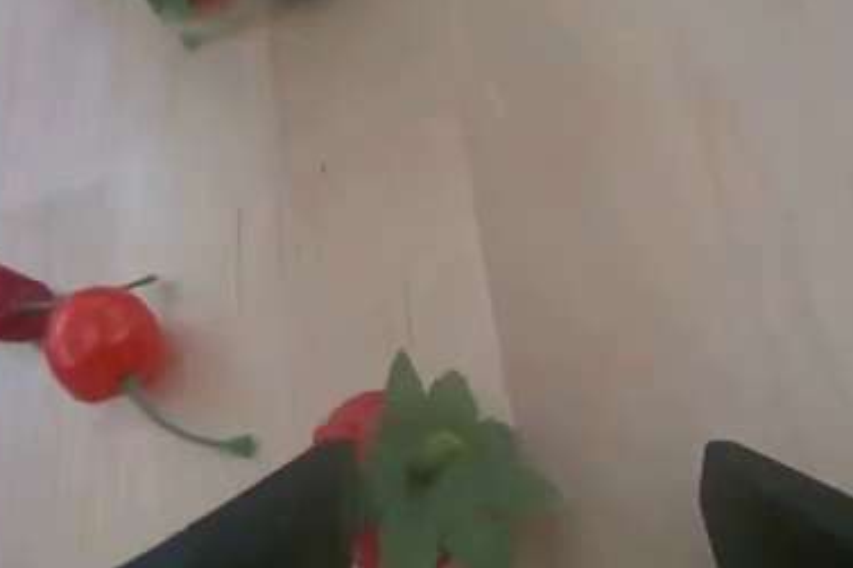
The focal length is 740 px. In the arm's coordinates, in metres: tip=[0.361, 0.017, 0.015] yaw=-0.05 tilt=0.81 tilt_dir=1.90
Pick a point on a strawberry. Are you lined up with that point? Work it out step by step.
Strawberry: at (417, 474)
Going straight down, the gripper lands at: (571, 510)
Gap right in the image: about -0.020 m
Gap up in the image: about 0.004 m
Image right, in the arm's axes = (cos(yaw), sin(yaw)) = (cos(-0.05), sin(-0.05)) = (0.999, -0.050)
Image up, in the arm's axes = (-sin(yaw), cos(yaw)) = (0.050, 0.999)
Move = gap right * image right + gap up * image up = -0.020 * (0.999, -0.050) + 0.004 * (0.050, 0.999) = (-0.020, 0.005) m
Goal = tip + move = (0.361, 0.017) + (-0.020, 0.005) = (0.341, 0.022) m
Length of the move = sqrt((-0.020)^2 + 0.005^2) = 0.021 m
Lined up (within 0.02 m)? 0.021 >= 0.02, so no
